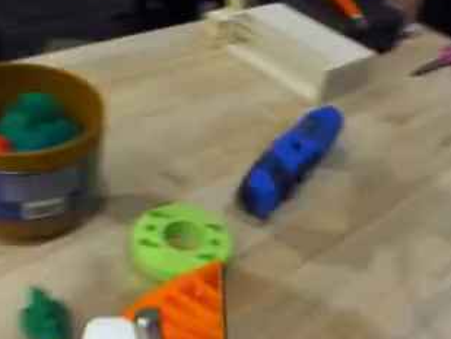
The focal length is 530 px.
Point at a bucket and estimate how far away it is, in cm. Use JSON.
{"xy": [25, 193], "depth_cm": 40.7}
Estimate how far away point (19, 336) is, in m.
0.39
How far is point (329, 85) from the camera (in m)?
0.69
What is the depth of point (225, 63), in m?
0.75
